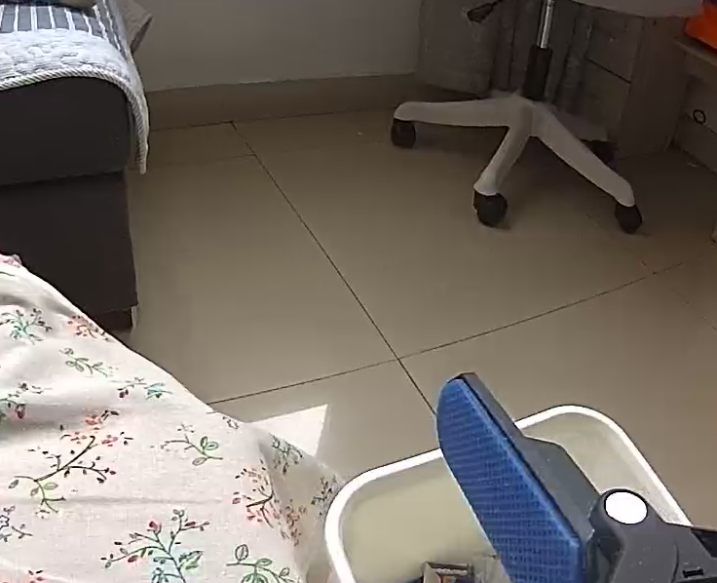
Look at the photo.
Between pixel column 38, row 62 and pixel column 283, row 191, the lens is nearest to pixel column 38, row 62.
Comparing pixel column 440, row 364 and pixel column 519, row 188, the smaller distance from the camera belongs to pixel column 440, row 364.
Measured point to point, pixel column 283, row 191 and pixel column 439, row 270 are 33 cm apart.
The camera is separated from pixel column 307, row 40 by 126 cm.
Looking at pixel column 500, row 115 and pixel column 439, row 270, the one further back is pixel column 500, row 115.
